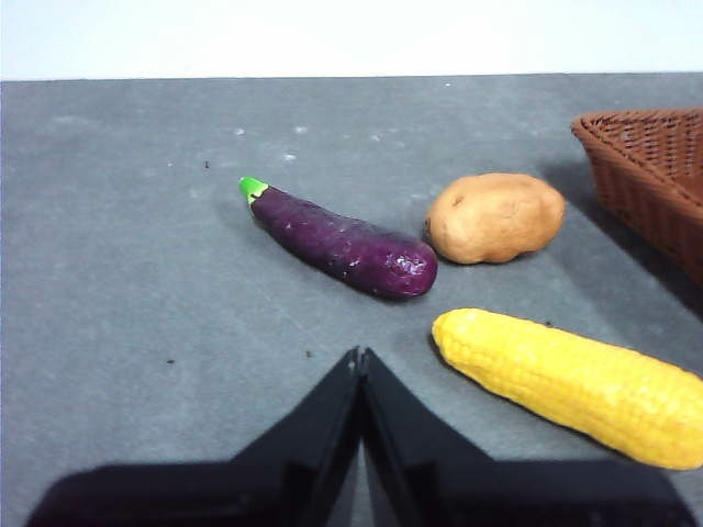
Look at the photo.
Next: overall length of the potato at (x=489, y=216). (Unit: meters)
0.090 m

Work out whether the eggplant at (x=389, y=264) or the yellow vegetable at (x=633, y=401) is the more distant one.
the eggplant

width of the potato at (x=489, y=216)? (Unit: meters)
0.060 m

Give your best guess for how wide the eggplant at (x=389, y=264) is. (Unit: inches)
1.5 in

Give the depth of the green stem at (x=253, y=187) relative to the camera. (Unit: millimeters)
365 mm

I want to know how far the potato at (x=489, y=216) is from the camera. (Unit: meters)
0.320 m

